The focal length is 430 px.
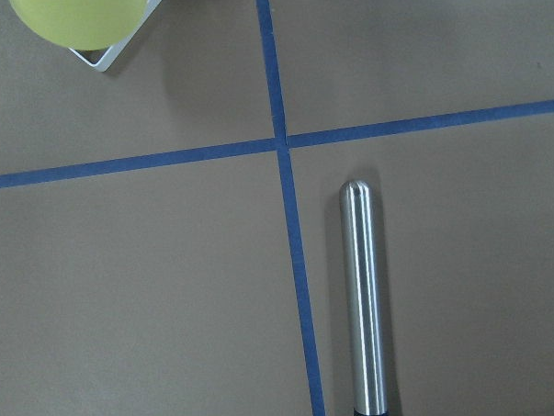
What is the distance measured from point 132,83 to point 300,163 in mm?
143

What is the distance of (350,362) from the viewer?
0.336 meters

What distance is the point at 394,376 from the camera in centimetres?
33.6

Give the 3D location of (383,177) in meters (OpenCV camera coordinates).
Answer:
(0.083, -0.024, 0.332)

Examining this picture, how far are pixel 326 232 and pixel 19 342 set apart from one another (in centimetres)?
25.7

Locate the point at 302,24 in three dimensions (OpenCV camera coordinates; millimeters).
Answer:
(20, -140, 329)

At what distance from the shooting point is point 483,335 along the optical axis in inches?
13.18

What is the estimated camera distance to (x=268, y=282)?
33.5 cm

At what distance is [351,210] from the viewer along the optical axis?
0.317m

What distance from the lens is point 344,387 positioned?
337 millimetres

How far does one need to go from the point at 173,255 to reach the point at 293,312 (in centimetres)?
10.4

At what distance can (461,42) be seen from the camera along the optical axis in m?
0.328

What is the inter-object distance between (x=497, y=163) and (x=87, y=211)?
0.320 m

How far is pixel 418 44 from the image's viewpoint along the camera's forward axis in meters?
0.329

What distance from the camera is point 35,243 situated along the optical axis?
33.4cm

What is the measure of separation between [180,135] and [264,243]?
0.347 feet

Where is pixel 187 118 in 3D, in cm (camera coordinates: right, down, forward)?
(-6.9, -6.9, 33.1)

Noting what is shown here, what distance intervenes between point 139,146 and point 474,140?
0.259 metres
